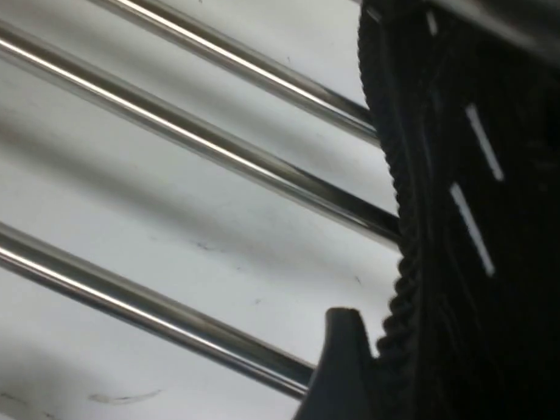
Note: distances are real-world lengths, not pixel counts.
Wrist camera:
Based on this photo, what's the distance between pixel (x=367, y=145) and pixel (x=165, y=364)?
141 mm
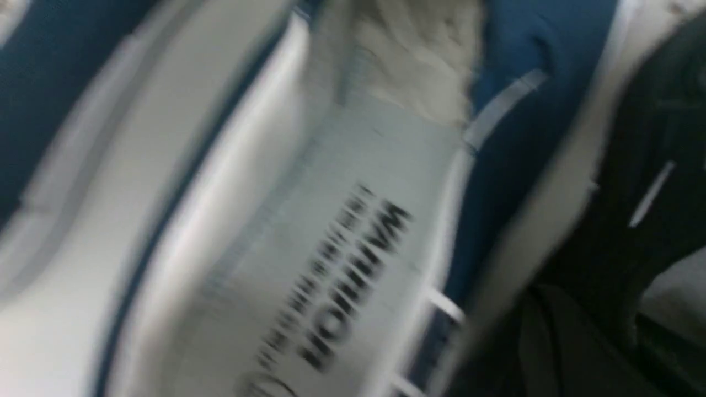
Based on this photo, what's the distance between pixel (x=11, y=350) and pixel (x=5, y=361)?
3 mm
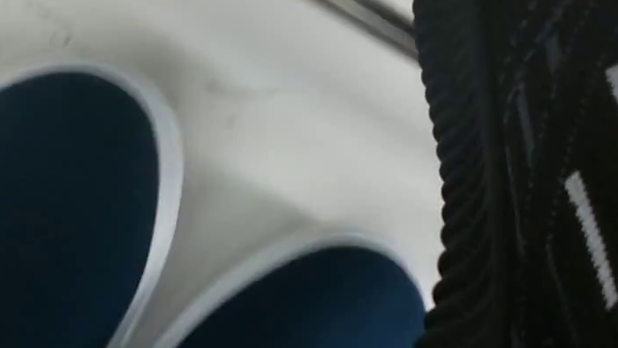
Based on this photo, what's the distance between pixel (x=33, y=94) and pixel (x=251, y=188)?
84 mm
